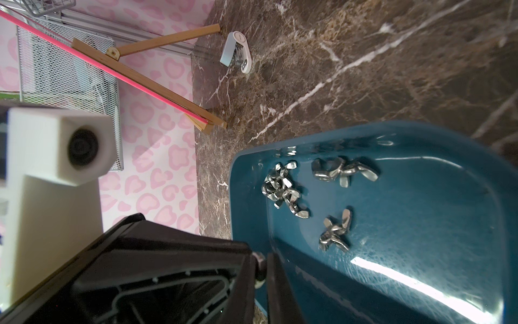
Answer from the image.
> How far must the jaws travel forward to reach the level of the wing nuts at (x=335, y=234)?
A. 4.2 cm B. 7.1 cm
B.
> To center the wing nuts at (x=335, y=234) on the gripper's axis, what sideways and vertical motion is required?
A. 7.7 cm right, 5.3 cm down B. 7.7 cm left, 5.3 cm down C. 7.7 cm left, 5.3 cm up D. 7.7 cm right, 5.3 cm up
A.
